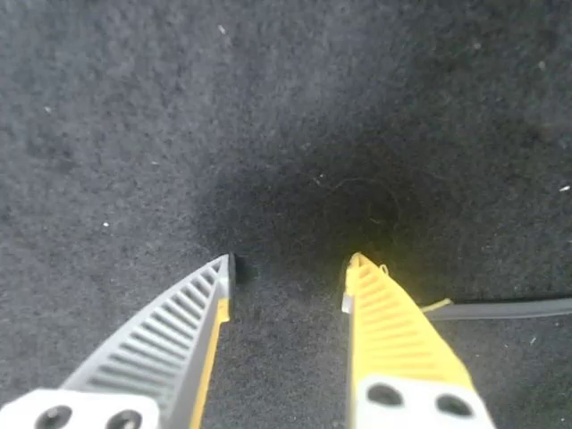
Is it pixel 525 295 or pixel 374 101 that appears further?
pixel 525 295

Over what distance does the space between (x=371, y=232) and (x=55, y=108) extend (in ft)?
0.37

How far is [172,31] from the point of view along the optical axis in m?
0.12

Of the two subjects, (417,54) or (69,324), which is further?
(69,324)

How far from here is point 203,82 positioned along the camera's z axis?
126 mm

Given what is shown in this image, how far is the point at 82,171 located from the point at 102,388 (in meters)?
0.08

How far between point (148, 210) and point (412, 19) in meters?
0.10

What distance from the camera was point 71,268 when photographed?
0.16 meters

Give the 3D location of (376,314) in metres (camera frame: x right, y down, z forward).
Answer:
(0.024, 0.025, 0.098)

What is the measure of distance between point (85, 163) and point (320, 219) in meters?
0.08

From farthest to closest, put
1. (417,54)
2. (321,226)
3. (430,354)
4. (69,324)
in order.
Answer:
1. (69,324)
2. (321,226)
3. (417,54)
4. (430,354)

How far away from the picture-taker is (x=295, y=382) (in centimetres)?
18.3

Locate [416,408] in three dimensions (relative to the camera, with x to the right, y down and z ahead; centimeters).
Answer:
(2.4, 3.4, 7.0)

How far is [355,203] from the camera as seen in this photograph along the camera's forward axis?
14.2 centimetres

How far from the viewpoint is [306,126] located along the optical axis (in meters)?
0.13

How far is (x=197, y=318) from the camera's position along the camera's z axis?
10.5cm

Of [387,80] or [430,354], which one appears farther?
[387,80]

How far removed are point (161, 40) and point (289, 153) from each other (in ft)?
0.17

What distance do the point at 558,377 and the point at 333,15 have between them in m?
0.17

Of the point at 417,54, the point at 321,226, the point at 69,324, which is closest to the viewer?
the point at 417,54

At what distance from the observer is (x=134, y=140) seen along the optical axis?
0.14 meters

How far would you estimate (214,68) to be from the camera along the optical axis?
12.4cm

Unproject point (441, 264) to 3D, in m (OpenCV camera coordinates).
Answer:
(0.062, 0.021, 0.151)
